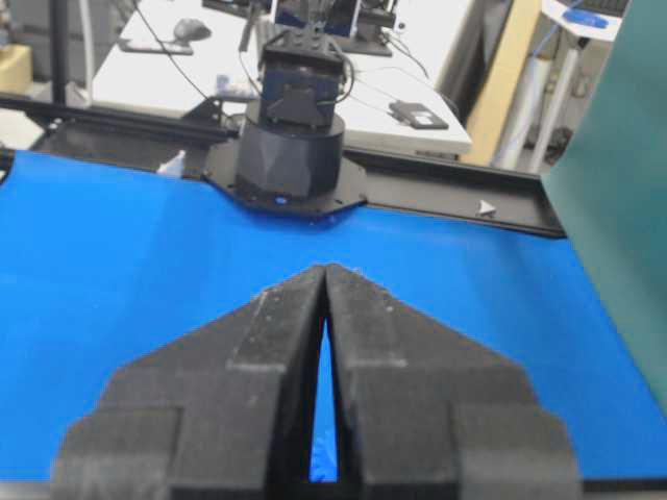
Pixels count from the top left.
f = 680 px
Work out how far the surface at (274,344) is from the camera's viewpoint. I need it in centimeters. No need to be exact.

I'd estimate 10 centimeters.

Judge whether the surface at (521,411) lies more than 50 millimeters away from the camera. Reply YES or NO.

YES.

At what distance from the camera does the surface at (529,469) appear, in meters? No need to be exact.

Somewhere near 0.08 meters.

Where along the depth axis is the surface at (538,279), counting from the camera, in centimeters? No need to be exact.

74 centimeters.

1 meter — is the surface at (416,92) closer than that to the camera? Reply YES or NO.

NO.

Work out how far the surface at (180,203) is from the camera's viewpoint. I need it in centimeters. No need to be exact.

That's 75 centimeters.

